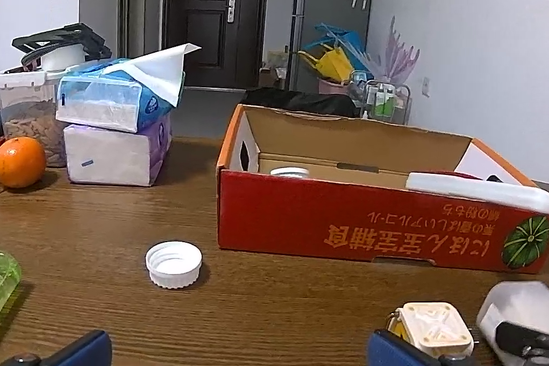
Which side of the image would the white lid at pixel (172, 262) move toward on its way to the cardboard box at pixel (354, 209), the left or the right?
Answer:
right
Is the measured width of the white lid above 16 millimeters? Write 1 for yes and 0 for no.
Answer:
1
